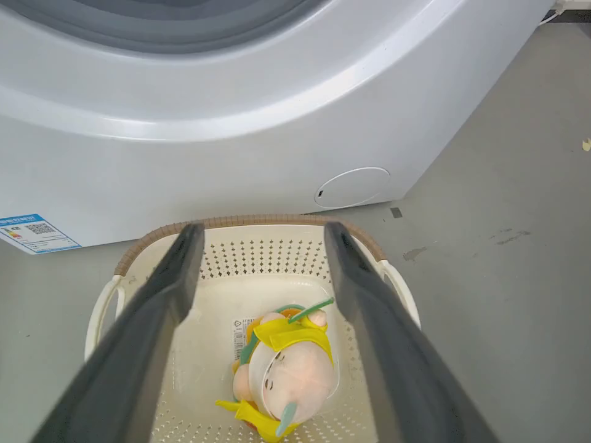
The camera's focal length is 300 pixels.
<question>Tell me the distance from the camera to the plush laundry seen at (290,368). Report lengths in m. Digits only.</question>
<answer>0.279</answer>
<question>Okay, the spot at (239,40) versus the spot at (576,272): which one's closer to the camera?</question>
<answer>spot at (239,40)</answer>
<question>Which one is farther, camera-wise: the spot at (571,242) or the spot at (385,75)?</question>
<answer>spot at (571,242)</answer>
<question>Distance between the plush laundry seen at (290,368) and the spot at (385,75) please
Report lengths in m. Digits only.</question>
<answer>0.285</answer>
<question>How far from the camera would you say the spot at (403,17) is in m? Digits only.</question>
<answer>0.251</answer>
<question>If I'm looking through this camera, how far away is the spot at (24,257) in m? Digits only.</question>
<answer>0.449</answer>
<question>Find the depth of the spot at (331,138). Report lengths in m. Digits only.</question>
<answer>0.342</answer>
